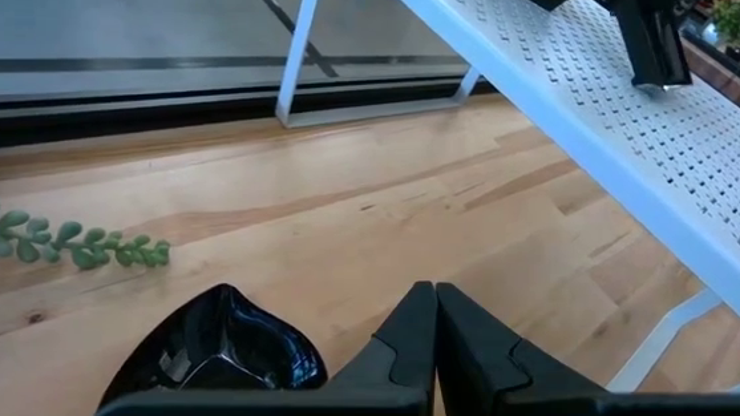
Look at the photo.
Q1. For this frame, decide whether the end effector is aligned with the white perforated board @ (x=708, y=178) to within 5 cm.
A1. No.

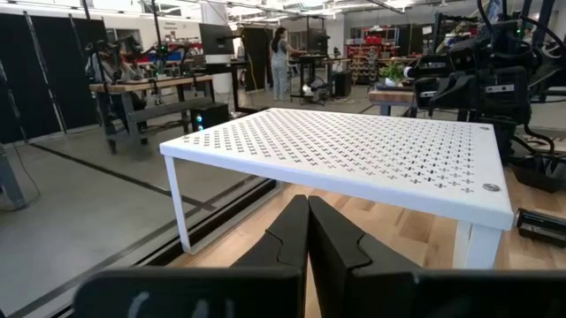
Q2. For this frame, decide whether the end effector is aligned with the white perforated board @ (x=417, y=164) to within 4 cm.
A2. No.

